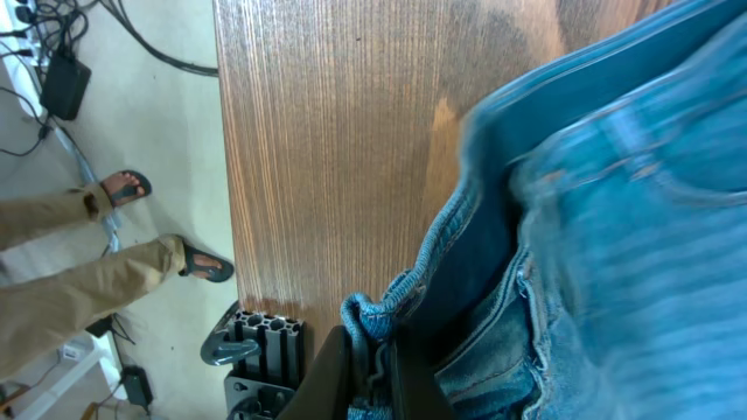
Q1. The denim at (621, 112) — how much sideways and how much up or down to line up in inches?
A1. right 5.0, up 1.3

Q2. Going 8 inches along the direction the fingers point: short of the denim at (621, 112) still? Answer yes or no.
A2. No

